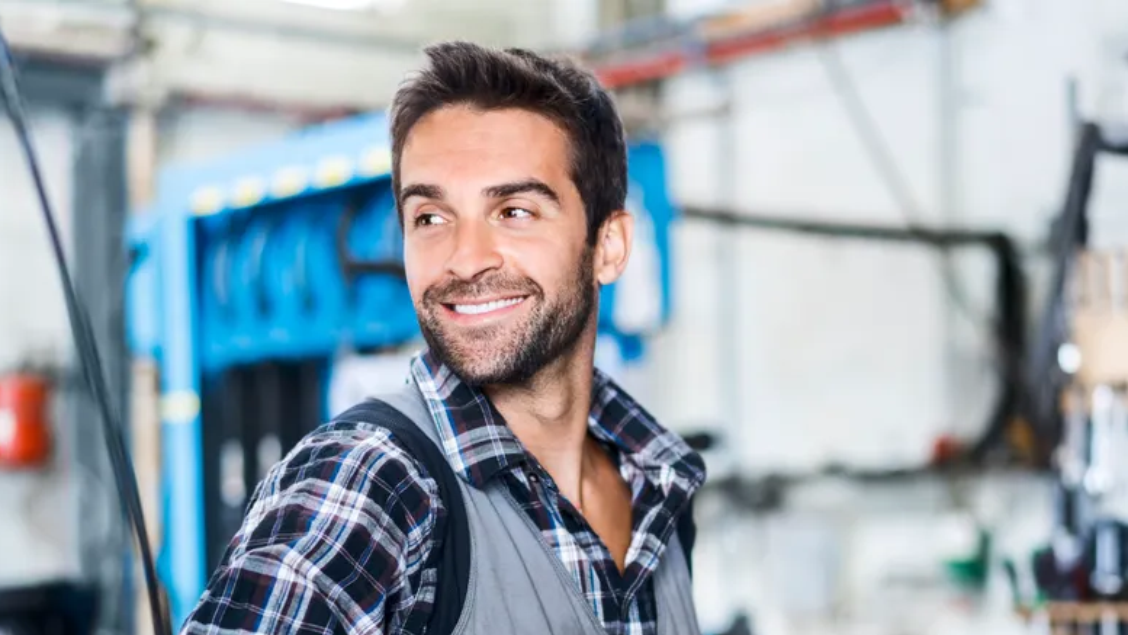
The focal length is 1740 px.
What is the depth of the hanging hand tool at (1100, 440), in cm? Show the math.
Edges: (1098, 384), (1098, 496)
Real size across the view ≈ 22.1 cm
Size in the image = 496 − 384 = 112 px
Distance = focal length × real size ÷ size in the image = 1740 × 22.1 ÷ 112 = 343.3 cm
